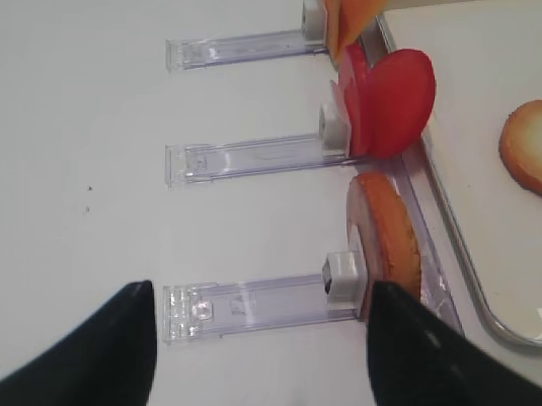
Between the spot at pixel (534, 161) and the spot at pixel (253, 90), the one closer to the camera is the spot at pixel (534, 161).
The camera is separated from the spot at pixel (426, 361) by 8.6 centimetres.
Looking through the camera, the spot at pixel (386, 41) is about 46.0 centimetres away.
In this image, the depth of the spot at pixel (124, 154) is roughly 41.1 centimetres.
